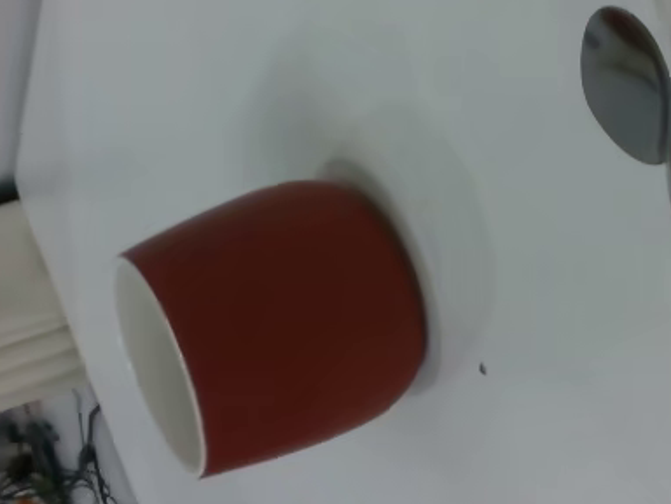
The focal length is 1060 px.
[request] Give me the range from the camera to the point at (269, 193). Roughly is fine. Don't use digits.
[reply] thirty-eight centimetres
[request] distance from the point at (109, 450) to the point at (262, 392)? Roughly is fine. Don't use digits.
[reply] one hundred twelve centimetres
[request] what depth is the point at (262, 392) at
Roughly is fine. Don't use digits.
[reply] thirty-four centimetres
[request] How far into the scene is the point at (201, 475), counting from the camera? Roughly is fine. Don't use digits.
[reply] thirty-six centimetres
[request] How far is the point at (112, 181) from where the picture was taken? Roughly is fine. Don't use digits.
[reply] sixty-nine centimetres
[request] From the camera, how far is the point at (109, 450)? Roughly is fine. Don't use digits.
[reply] one hundred forty-one centimetres
